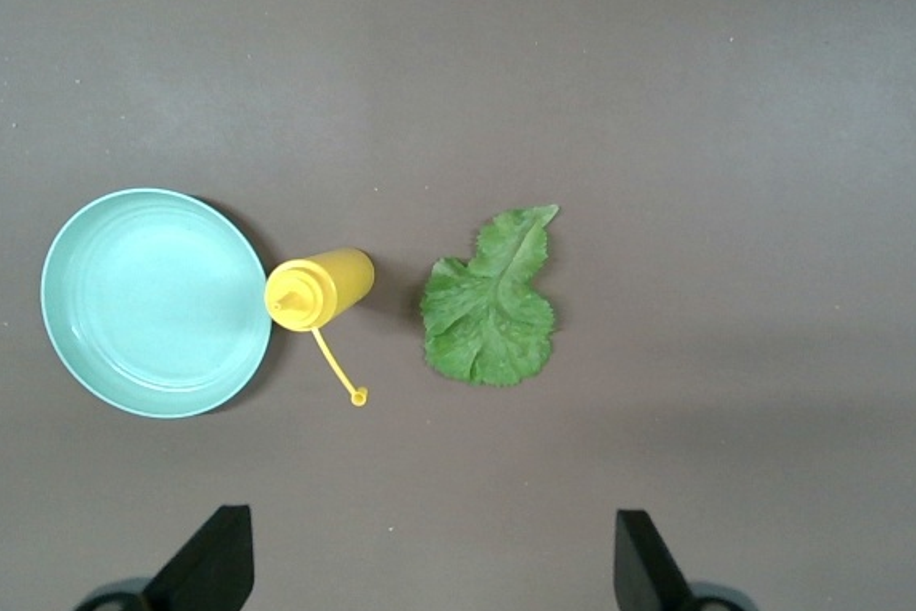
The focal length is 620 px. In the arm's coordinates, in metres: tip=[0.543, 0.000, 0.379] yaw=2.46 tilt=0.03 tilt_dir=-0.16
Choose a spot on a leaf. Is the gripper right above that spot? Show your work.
Leaf: at (488, 323)
Going straight down, the gripper lands at: (476, 310)
Error right in the picture: about 0.010 m
Error up in the picture: about -0.012 m
Picture right, in the arm's axes = (cos(yaw), sin(yaw)) = (cos(2.46), sin(2.46)) = (-0.777, 0.630)
Picture up, in the arm's axes = (-sin(yaw), cos(yaw)) = (-0.630, -0.777)
Move = error right * picture right + error up * picture up = 0.010 * (-0.777, 0.630) + (-0.012) * (-0.630, -0.777) = (0.000, 0.016) m
New position = tip + move = (0.543, 0.000) + (0.000, 0.016) = (0.543, 0.016) m
Distance to move = sqrt(0.000^2 + 0.016^2) = 0.016 m
Lined up (within 0.02 m)? 0.016 < 0.02, so yes
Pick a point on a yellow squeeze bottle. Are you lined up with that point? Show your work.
Yellow squeeze bottle: at (314, 288)
Going straight down, the gripper lands at: (476, 310)
Error right in the picture: about -0.098 m
Error up in the picture: about 0.036 m
Picture right, in the arm's axes = (cos(yaw), sin(yaw)) = (cos(2.46), sin(2.46)) = (-0.777, 0.630)
Picture up, in the arm's axes = (-sin(yaw), cos(yaw)) = (-0.630, -0.777)
Move = error right * picture right + error up * picture up = -0.098 * (-0.777, 0.630) + 0.036 * (-0.630, -0.777) = (0.053, -0.090) m
New position = tip + move = (0.543, 0.000) + (0.053, -0.090) = (0.596, -0.090) m
Distance to move = sqrt(0.053^2 + (-0.090)^2) = 0.104 m
Lined up (within 0.02 m)? 0.104 >= 0.02, so no
